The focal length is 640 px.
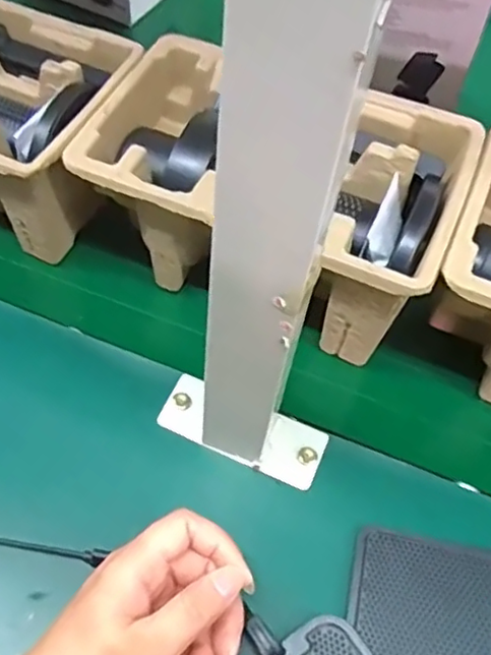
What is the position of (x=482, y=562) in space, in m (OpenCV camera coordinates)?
(0.123, 0.124, 0.354)

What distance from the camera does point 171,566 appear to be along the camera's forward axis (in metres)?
0.314

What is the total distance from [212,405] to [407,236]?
14.5 cm

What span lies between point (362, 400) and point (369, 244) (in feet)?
0.424

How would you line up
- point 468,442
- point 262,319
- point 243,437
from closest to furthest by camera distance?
point 262,319 → point 243,437 → point 468,442

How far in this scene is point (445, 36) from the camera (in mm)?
464

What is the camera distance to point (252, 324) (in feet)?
0.900

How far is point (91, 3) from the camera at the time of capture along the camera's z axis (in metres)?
0.629

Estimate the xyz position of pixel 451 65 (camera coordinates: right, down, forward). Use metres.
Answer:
(0.147, -0.189, 0.485)

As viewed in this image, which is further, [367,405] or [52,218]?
[367,405]

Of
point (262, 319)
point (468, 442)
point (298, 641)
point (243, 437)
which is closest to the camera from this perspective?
point (262, 319)

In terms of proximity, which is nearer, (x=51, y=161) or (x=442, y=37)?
(x=51, y=161)

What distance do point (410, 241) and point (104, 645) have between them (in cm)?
26.1

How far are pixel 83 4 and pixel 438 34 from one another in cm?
36.2

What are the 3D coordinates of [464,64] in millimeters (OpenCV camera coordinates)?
(155, -189, 484)

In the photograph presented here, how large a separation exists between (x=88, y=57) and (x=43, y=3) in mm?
311

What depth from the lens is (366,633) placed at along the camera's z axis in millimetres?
343

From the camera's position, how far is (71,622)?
278mm

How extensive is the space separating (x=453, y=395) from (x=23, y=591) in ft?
0.995

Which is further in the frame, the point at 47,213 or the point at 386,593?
the point at 47,213

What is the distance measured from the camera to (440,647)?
0.338 meters

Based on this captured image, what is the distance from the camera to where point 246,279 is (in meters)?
0.254

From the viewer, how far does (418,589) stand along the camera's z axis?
353mm
